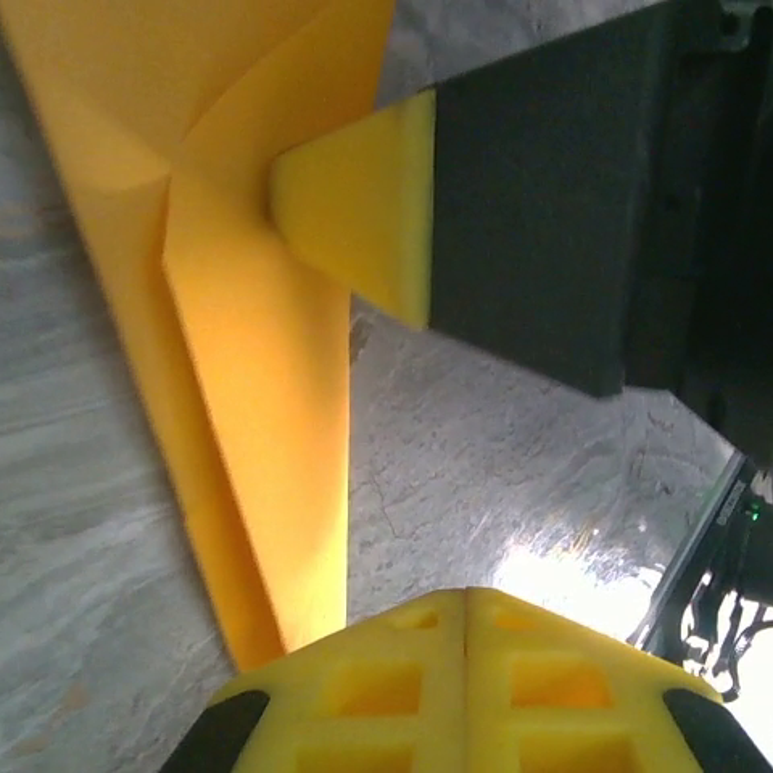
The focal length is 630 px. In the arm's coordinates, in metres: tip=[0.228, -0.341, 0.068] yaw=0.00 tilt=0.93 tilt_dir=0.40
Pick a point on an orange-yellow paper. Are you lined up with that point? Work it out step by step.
Orange-yellow paper: pixel (171, 103)
Where the gripper would land if lowered straight down: (258, 542)
Gap right in the image ≈ -0.015 m
Gap up in the image ≈ 0.079 m
Image right, in the arm's axes = (cos(yaw), sin(yaw)) = (cos(0.00), sin(0.00)) = (1.000, 0.000)
Image up, in the arm's axes = (-sin(yaw), cos(yaw)) = (0.000, 1.000)
Move = gap right · image right + gap up · image up = -0.015 · (1.000, 0.000) + 0.079 · (0.000, 1.000) = (-0.015, 0.079) m
Target = tip + move = (0.228, -0.341) + (-0.015, 0.079) = (0.213, -0.262) m
Distance to move = √((-0.015)² + 0.079²) = 0.080 m
Lined up (within 0.02 m)? 0.080 ≥ 0.02, so no
